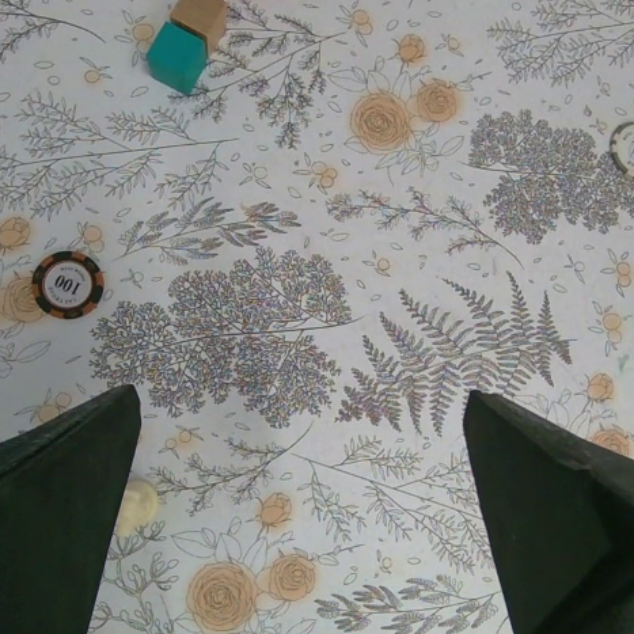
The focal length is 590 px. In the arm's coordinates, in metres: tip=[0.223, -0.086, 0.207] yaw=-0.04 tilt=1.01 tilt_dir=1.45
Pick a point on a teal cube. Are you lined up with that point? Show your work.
Teal cube: at (177, 54)
Spot straight below the gripper: (258, 407)
Offset right in the image ≈ -0.052 m
Offset up in the image ≈ 0.199 m
Image right, in the arm's axes = (cos(yaw), sin(yaw)) = (cos(-0.04), sin(-0.04)) = (0.999, -0.040)
Image up, in the arm's axes = (-sin(yaw), cos(yaw)) = (0.040, 0.999)
Move = offset right × image right + offset up × image up = -0.052 × (0.999, -0.040) + 0.199 × (0.040, 0.999) = (-0.044, 0.201) m
Target = tip + move = (0.223, -0.086) + (-0.044, 0.201) = (0.179, 0.115) m
Length of the move = √((-0.044)² + 0.201²) = 0.206 m
Lined up (within 0.02 m)? 0.206 ≥ 0.02, so no
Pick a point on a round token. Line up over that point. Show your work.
Round token: at (68, 277)
Spot straight below the gripper: (258, 407)
Offset right in the image ≈ -0.110 m
Offset up in the image ≈ 0.073 m
Image right, in the arm's axes = (cos(yaw), sin(yaw)) = (cos(-0.04), sin(-0.04)) = (0.999, -0.040)
Image up, in the arm's axes = (-sin(yaw), cos(yaw)) = (0.040, 0.999)
Move = offset right × image right + offset up × image up = -0.110 × (0.999, -0.040) + 0.073 × (0.040, 0.999) = (-0.107, 0.077) m
Target = tip + move = (0.223, -0.086) + (-0.107, 0.077) = (0.116, -0.009) m
Length of the move = √((-0.107)² + 0.077²) = 0.132 m
Lined up before moving (within 0.02 m)? 0.132 ≥ 0.02, so no
